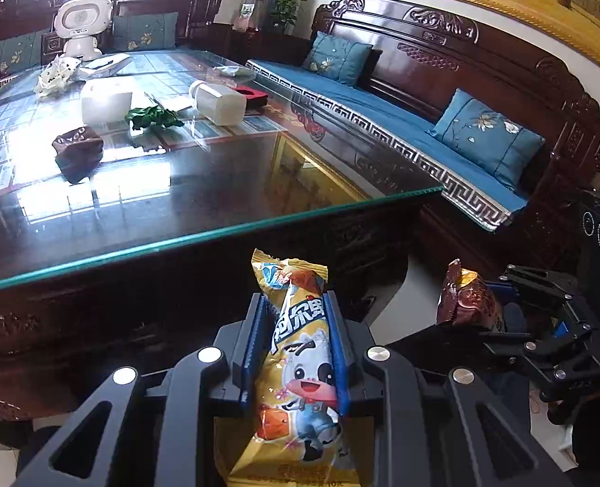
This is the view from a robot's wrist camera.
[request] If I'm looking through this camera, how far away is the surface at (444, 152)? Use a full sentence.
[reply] The surface at (444, 152) sits 98.6 centimetres from the camera.
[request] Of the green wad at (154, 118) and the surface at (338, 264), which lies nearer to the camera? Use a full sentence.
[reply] Of the green wad at (154, 118) and the surface at (338, 264), the shallower in depth is the green wad at (154, 118).
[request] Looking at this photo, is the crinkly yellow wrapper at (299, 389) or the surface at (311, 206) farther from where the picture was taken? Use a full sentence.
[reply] As for the crinkly yellow wrapper at (299, 389) and the surface at (311, 206), the farther away is the surface at (311, 206).
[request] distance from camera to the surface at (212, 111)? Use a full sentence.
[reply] The distance from the camera to the surface at (212, 111) is 37.8 centimetres.
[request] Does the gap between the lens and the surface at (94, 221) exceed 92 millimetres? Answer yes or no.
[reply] Yes
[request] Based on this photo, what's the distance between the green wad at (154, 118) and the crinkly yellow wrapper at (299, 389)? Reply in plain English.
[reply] Straight-line distance, the green wad at (154, 118) to the crinkly yellow wrapper at (299, 389): 37.1 centimetres.
